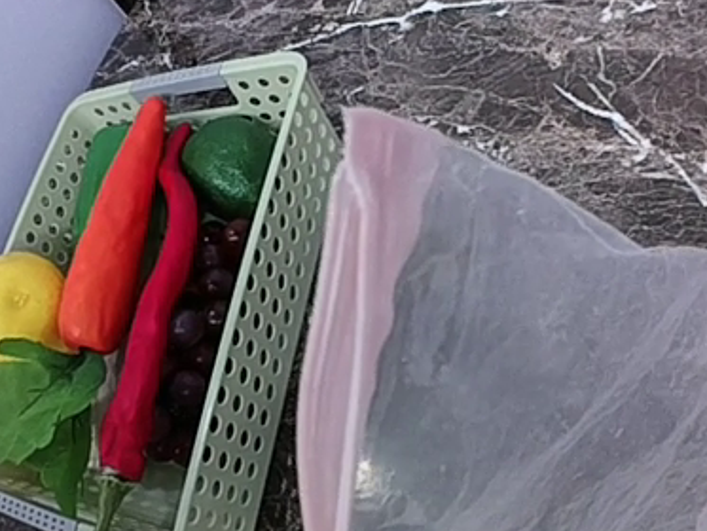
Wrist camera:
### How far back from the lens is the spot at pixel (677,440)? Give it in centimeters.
28.6cm.

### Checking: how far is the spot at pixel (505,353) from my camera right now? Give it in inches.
13.2in.

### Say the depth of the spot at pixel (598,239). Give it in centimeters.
34.4cm.

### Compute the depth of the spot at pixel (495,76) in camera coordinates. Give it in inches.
16.6in.

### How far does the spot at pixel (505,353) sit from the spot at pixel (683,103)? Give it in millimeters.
196mm.

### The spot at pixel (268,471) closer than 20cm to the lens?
No.

